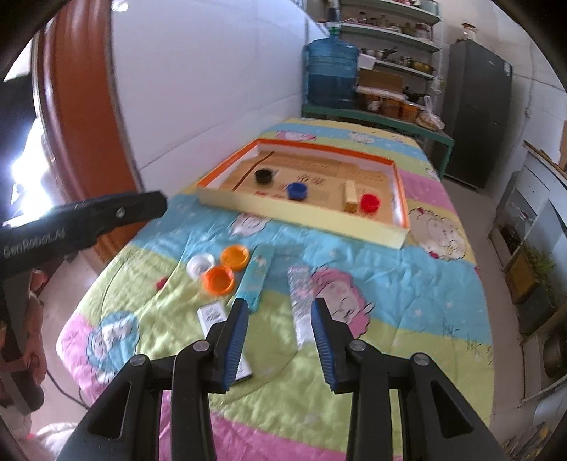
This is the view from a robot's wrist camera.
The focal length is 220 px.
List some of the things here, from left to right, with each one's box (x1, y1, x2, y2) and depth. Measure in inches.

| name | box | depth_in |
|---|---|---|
| white bottle cap | [186, 254, 215, 281] | 9.0 |
| shallow cardboard box | [196, 138, 410, 249] | 11.6 |
| orange bottle cap | [202, 266, 235, 296] | 8.3 |
| orange bottle cap | [220, 245, 250, 271] | 9.3 |
| black bottle cap | [254, 168, 273, 185] | 13.7 |
| blue bottle cap | [286, 182, 308, 201] | 12.9 |
| wooden block | [344, 180, 358, 214] | 11.3 |
| red bottle cap | [360, 194, 381, 213] | 11.9 |

